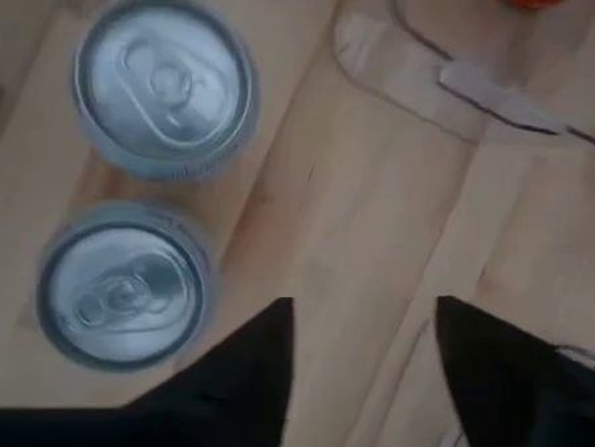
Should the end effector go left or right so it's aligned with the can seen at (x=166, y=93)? Going by the photo, left.
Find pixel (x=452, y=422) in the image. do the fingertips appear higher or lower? The fingertips are higher in the image.
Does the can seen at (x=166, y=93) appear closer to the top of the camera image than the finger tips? Yes.
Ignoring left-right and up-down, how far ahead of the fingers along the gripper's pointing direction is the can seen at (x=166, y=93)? The can seen at (x=166, y=93) is 5.4 cm ahead.
